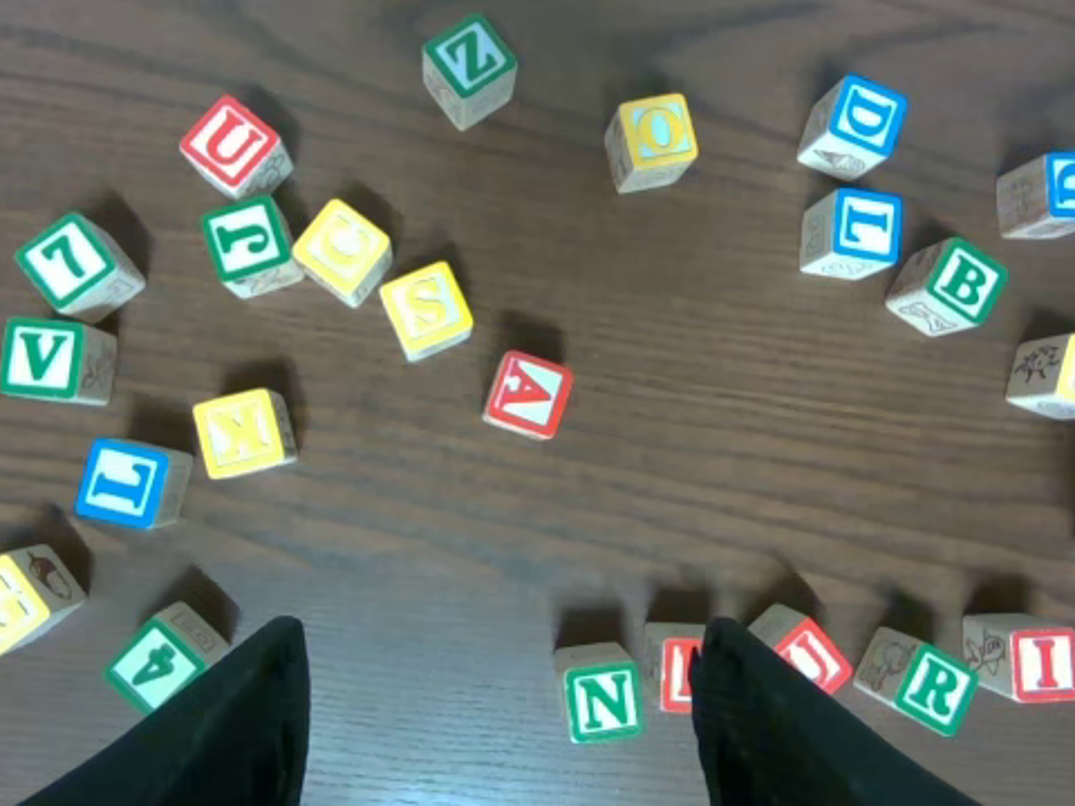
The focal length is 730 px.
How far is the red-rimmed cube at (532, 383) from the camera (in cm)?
29.8
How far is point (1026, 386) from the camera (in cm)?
33.1
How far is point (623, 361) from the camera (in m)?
0.330
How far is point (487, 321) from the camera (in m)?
0.326
